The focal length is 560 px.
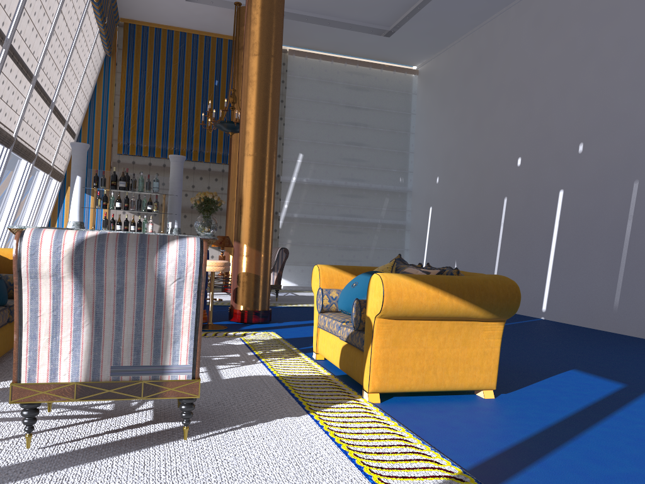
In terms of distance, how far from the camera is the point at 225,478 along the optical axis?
2267 millimetres

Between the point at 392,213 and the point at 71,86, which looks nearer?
the point at 71,86

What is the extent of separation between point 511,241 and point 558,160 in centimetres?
178

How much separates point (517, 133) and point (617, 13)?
2.63 m

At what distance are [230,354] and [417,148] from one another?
10.5 meters

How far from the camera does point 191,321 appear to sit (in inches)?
101

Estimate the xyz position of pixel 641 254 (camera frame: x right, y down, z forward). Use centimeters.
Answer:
(415, 9, 756)

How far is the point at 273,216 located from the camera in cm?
718

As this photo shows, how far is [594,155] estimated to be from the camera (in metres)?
8.47

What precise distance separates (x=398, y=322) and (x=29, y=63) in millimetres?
6606

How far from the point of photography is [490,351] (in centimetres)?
379

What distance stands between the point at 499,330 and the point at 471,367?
1.03 ft

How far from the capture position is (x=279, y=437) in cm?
280

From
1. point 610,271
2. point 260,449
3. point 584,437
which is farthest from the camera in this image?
point 610,271

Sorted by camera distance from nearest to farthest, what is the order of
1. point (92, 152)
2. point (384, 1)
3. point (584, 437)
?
point (584, 437) < point (384, 1) < point (92, 152)

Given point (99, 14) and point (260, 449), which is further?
point (99, 14)

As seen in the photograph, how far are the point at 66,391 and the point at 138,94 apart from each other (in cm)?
1117

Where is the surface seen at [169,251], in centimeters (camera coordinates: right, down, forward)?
(-73, 2, 246)

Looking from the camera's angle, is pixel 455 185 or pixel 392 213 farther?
pixel 392 213

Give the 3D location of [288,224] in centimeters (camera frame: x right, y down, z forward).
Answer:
(-110, -56, 1344)

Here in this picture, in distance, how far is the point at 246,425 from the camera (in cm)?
296

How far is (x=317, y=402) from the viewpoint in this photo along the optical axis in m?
3.48

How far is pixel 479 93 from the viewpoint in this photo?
38.2 feet
